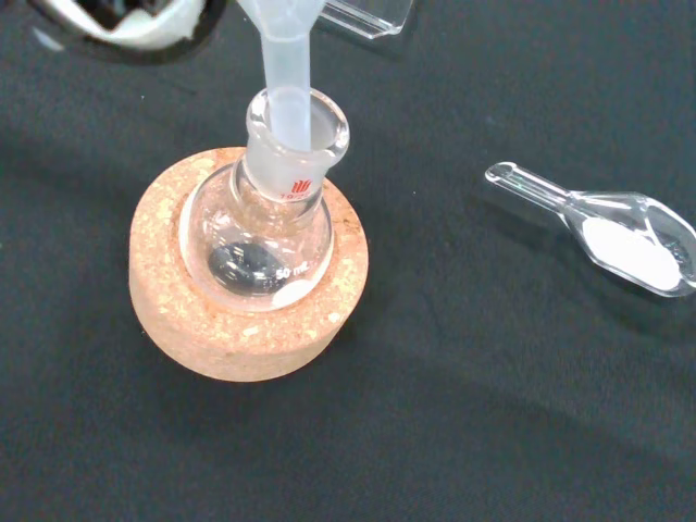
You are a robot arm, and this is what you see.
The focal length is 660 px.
I want to know how far the flask at (263, 223) is from the camera. Round it. Spell it out. -> nineteen centimetres
